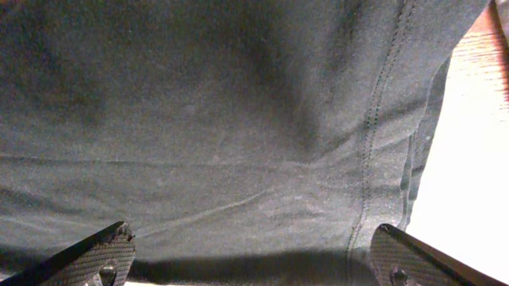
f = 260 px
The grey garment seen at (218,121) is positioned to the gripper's left.
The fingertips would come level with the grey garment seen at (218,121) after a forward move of 43 mm.
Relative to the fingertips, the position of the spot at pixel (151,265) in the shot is lower.
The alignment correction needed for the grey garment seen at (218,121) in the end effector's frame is 16 mm to the left and 29 mm up.
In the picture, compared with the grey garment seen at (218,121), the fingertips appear lower.
